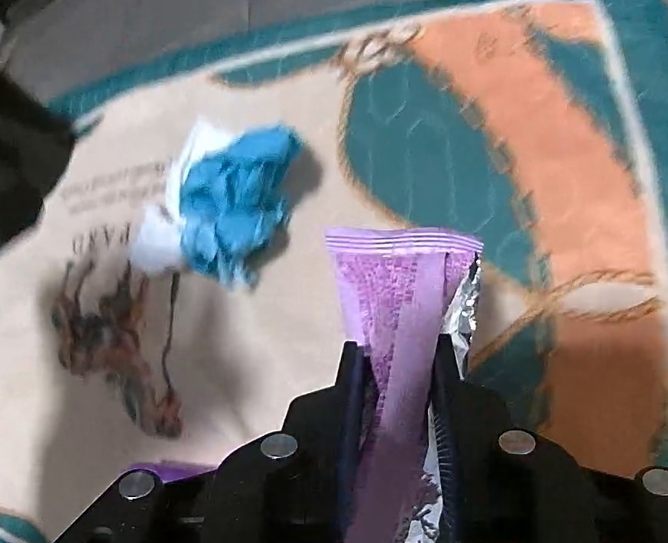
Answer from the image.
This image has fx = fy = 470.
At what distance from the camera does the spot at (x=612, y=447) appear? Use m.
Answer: That's 0.147m.
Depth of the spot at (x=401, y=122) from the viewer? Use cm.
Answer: Somewhere near 22.5cm.
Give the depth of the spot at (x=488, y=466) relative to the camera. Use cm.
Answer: Looks like 7.1cm.
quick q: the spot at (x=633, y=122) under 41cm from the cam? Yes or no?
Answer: Yes
